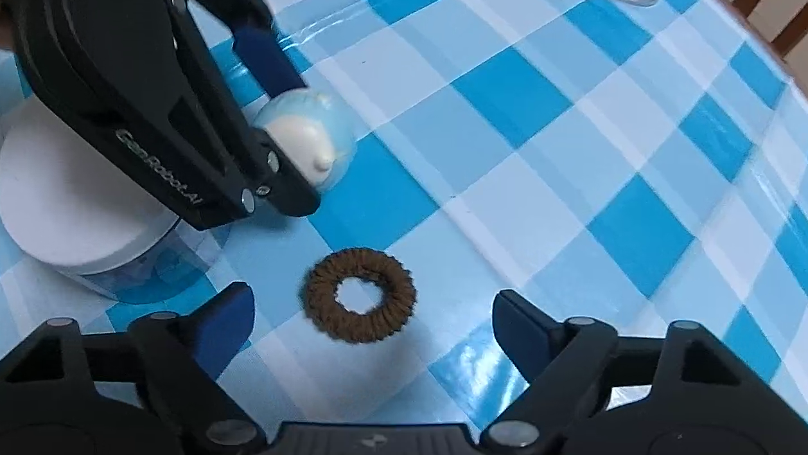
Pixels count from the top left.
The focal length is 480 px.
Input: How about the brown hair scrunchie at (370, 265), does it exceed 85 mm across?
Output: no
